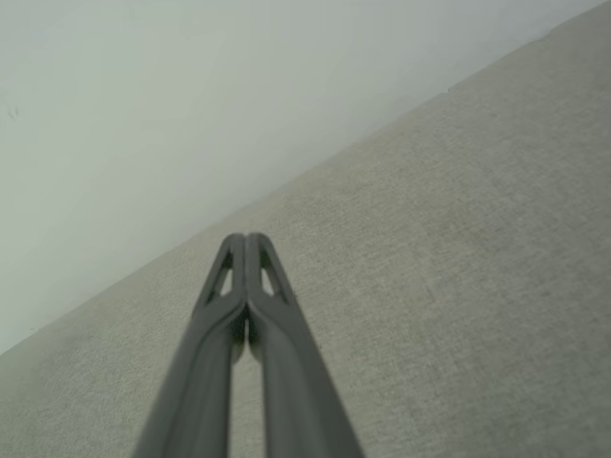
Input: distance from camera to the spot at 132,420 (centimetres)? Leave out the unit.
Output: 26.9
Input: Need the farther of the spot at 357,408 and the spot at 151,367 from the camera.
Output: spot at 151,367
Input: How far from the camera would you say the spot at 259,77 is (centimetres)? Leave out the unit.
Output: 53.3
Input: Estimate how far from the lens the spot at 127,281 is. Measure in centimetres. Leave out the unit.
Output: 48.2
